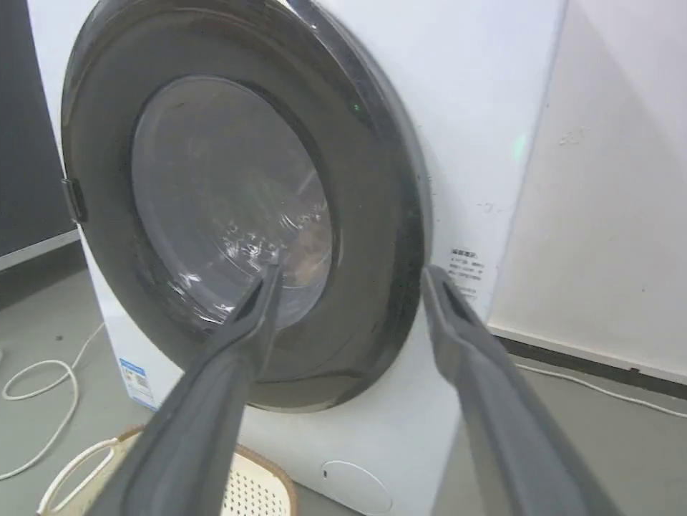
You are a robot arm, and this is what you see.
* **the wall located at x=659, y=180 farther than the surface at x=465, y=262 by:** 342 millimetres
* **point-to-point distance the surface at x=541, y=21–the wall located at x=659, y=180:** 638 millimetres
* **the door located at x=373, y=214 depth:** 284 millimetres
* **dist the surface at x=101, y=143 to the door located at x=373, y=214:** 375 millimetres
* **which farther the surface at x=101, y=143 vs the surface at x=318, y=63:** The surface at x=101, y=143
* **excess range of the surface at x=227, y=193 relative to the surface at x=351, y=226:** 138 millimetres
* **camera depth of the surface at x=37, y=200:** 1002 millimetres
